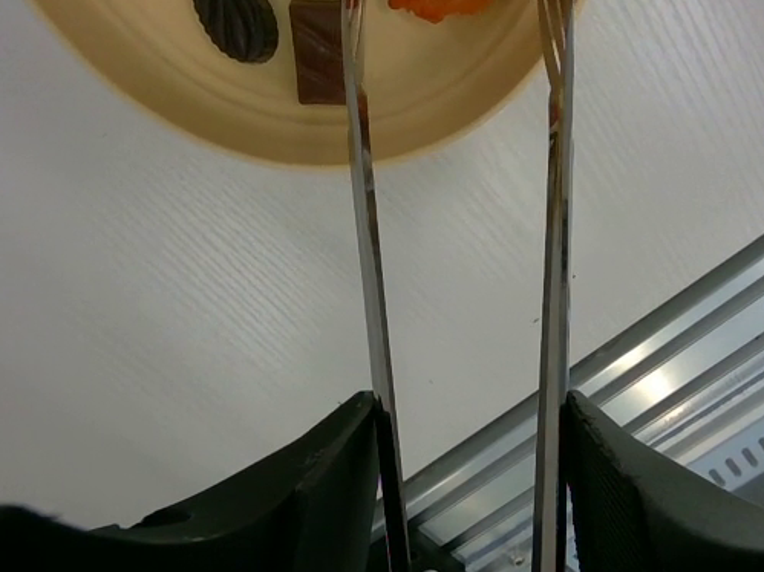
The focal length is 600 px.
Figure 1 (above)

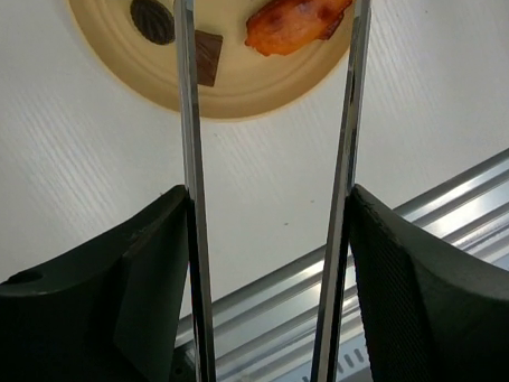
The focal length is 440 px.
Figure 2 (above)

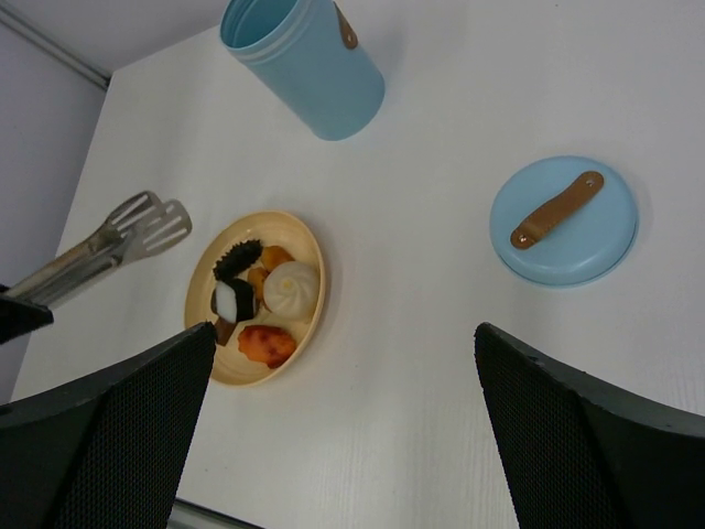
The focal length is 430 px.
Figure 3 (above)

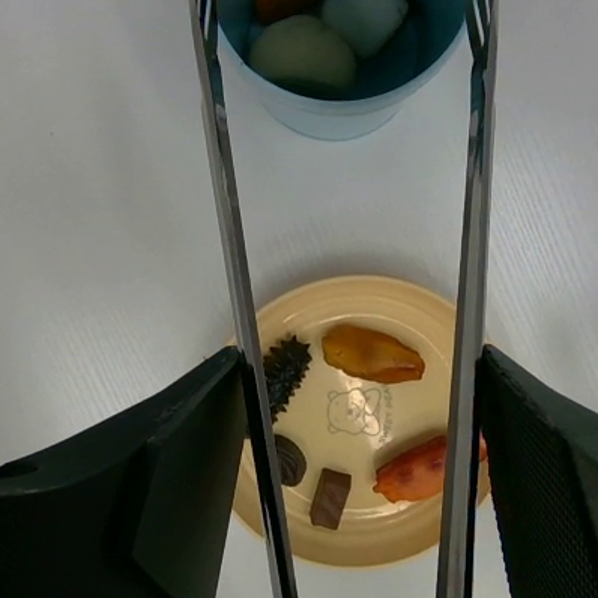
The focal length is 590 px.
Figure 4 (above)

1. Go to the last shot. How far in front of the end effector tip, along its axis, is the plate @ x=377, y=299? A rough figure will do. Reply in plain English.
The plate @ x=377, y=299: 152 mm.
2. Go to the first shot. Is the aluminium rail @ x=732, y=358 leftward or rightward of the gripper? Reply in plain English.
Hmm, right.
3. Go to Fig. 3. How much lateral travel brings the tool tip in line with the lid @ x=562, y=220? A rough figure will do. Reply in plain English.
Approximately 162 mm to the right.
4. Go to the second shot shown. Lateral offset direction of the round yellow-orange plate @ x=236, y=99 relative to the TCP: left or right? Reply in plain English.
Hmm, left.
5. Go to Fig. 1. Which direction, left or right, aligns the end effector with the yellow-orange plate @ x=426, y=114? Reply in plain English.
Confirmed: left.
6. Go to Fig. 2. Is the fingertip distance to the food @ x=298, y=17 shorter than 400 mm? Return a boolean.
true
